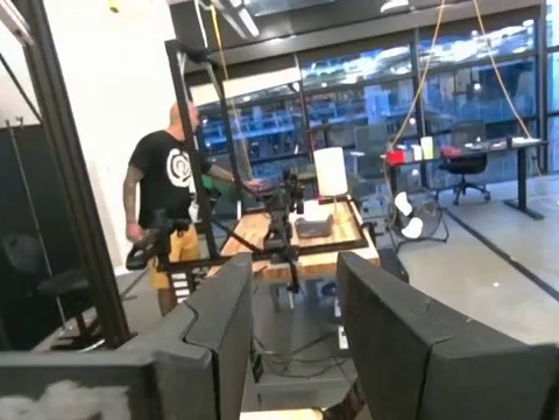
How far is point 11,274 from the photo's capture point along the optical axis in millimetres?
2617

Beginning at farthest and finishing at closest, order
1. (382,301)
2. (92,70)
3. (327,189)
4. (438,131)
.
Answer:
(438,131) → (92,70) → (327,189) → (382,301)

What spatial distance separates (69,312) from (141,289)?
2.487ft

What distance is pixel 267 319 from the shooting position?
2.603 m

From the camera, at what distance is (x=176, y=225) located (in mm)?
1900

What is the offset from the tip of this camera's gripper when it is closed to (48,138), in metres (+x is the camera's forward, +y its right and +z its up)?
(0.438, -0.351, 0.124)

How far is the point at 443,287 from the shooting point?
300.0 cm

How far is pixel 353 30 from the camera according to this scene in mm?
4415

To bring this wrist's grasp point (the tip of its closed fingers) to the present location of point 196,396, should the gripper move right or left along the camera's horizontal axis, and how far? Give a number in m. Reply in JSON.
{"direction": "left", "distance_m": 0.017}

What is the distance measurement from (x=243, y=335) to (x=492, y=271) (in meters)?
3.548

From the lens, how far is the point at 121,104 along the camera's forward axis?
3989 millimetres

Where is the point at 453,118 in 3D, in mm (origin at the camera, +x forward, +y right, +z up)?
(4670, 2118, 1115)

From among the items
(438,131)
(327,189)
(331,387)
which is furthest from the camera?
(438,131)

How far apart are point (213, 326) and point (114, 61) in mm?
4510

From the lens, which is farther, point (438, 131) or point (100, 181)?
point (438, 131)

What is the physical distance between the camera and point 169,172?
2.087 m

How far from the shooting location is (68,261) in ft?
9.979

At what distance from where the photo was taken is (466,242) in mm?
3784

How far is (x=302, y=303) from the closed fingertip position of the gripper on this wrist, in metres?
2.701

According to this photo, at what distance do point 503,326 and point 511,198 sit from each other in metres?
2.968

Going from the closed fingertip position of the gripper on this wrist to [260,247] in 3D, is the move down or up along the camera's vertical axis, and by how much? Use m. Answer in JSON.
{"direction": "down", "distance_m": 0.171}

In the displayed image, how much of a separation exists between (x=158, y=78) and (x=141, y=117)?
481 millimetres

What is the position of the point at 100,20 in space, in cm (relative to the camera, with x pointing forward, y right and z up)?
(382.0, -185.8, 196.7)

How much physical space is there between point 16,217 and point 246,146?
265.9 centimetres

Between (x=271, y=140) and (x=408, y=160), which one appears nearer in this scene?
(x=408, y=160)

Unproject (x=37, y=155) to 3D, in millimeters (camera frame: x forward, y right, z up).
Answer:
(2910, -1918, 429)

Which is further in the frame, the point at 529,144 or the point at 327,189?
the point at 529,144
